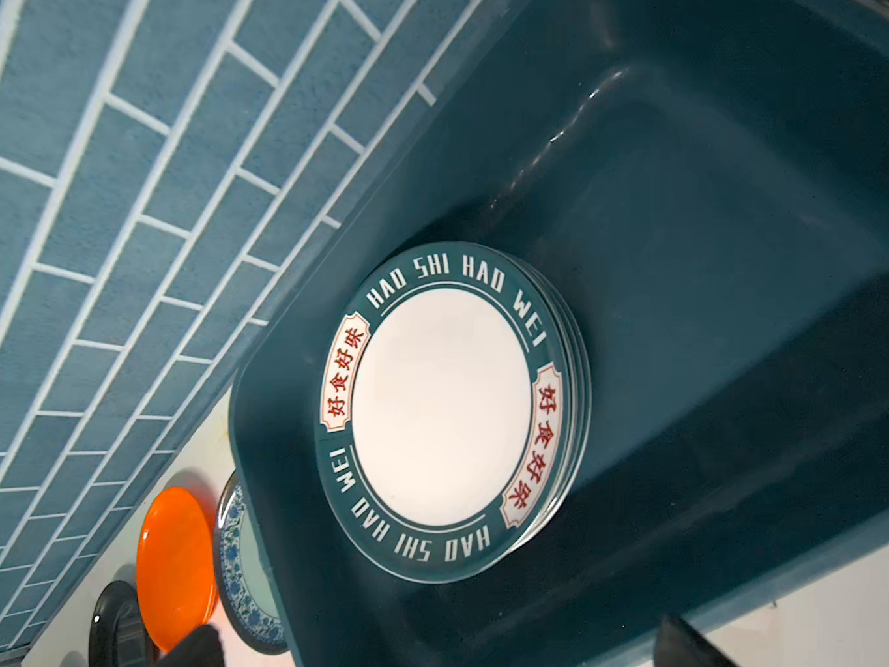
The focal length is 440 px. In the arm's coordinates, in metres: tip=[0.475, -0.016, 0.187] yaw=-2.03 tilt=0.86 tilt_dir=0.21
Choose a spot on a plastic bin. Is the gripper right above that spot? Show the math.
Plastic bin: pixel (766, 184)
Where the gripper would land: (616, 543)
Error right in the image: about 0.080 m
Error up in the image: about 0.158 m
Image right, in the arm's axes = (cos(yaw), sin(yaw)) = (cos(-2.03), sin(-2.03)) = (-0.443, -0.896)
Image up, in the arm's axes = (-sin(yaw), cos(yaw)) = (0.896, -0.443)
Move = error right * image right + error up * image up = 0.080 * (-0.443, -0.896) + 0.158 * (0.896, -0.443) = (0.106, -0.142) m
Target = tip + move = (0.475, -0.016) + (0.106, -0.142) = (0.581, -0.158) m
Length of the move = sqrt(0.106^2 + (-0.142)^2) = 0.177 m
Lined up (within 0.02 m)? 0.177 >= 0.02, so no
